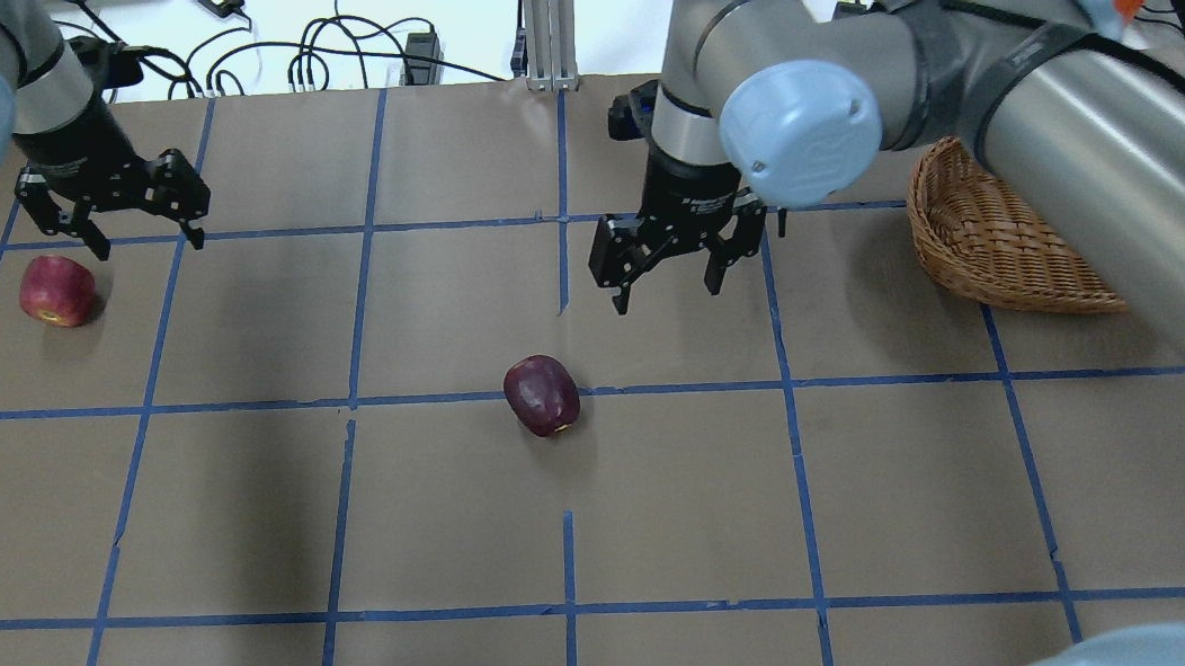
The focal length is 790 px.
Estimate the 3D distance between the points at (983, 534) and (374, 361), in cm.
67.8
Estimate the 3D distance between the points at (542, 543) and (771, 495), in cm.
24.4
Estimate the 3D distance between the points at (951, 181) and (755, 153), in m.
0.654
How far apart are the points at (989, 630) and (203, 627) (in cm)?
77.7
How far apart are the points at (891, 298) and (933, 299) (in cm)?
4.9
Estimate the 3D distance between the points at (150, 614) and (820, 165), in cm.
75.5
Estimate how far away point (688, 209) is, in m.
0.600
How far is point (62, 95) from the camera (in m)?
0.584
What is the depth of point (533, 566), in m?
0.803
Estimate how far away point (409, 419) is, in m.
0.879
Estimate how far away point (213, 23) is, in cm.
128.8
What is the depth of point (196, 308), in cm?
95.6
